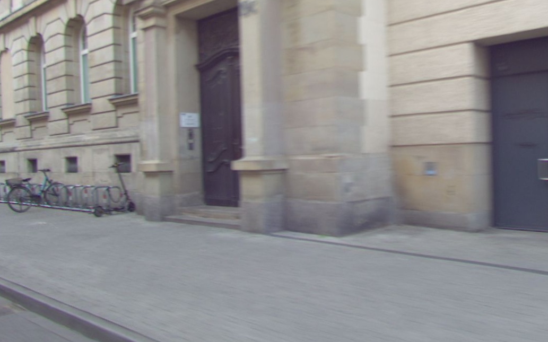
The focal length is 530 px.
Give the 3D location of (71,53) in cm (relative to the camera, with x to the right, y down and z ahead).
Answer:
(-655, -375, 1834)

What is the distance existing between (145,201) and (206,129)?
2.49 meters

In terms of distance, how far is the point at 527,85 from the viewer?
8134 millimetres

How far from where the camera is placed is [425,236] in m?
8.26

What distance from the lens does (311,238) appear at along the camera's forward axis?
860 cm

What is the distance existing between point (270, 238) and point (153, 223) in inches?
146

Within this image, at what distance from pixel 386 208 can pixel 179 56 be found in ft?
18.3

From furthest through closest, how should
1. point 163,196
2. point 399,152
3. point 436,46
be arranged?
point 163,196
point 399,152
point 436,46

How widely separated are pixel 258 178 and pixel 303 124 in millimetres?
1190

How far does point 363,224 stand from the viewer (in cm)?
884

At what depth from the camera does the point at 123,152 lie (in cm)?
1485

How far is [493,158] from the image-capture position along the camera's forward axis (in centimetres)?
860

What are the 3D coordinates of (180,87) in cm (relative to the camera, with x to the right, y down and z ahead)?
(-198, -174, 1172)

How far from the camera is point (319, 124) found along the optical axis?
347 inches

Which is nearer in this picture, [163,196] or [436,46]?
[436,46]

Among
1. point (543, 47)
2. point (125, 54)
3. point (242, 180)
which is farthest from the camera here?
point (125, 54)

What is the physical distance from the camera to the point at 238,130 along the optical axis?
10.9 m

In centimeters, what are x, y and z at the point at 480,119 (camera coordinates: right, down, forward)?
(342, -84, 841)

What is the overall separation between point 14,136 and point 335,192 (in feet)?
57.3

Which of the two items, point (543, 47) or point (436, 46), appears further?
point (436, 46)

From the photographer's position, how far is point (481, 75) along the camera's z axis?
846 cm

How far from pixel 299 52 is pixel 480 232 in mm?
4245

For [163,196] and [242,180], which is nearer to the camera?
[242,180]
